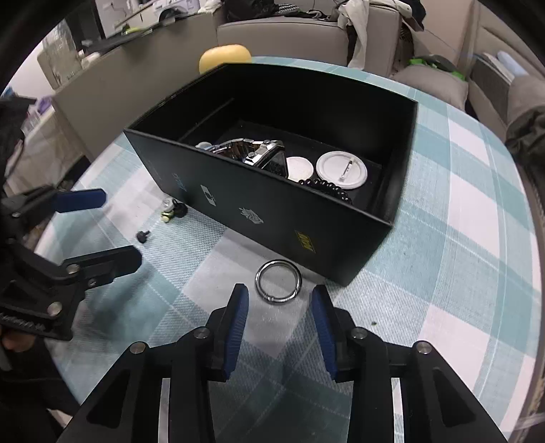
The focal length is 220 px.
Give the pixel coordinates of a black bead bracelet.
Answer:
(325, 188)

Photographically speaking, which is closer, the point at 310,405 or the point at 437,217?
the point at 310,405

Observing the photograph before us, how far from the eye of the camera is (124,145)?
238 mm

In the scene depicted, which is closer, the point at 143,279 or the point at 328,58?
the point at 143,279

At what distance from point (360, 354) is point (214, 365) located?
5.2 cm

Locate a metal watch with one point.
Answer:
[253,152]

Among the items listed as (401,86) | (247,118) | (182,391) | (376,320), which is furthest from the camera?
(401,86)

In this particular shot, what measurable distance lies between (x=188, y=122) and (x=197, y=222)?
0.089 meters

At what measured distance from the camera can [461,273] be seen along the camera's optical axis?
11.6cm

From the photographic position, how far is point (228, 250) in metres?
0.144

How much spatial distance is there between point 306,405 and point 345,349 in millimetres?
58

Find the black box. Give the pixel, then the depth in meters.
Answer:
(275, 214), 0.099 meters

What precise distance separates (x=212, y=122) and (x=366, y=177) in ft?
0.479

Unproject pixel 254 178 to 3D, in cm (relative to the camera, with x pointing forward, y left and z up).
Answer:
(8.6, 0.7, 1.7)

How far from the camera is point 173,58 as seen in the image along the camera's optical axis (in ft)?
0.999

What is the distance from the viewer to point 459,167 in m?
0.172

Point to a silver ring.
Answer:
[278, 281]

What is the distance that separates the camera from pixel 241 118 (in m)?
0.218

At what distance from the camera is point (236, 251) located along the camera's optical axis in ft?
0.470

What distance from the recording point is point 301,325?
0.115 meters

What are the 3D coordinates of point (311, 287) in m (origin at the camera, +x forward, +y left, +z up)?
(0.126, -0.023, -0.039)
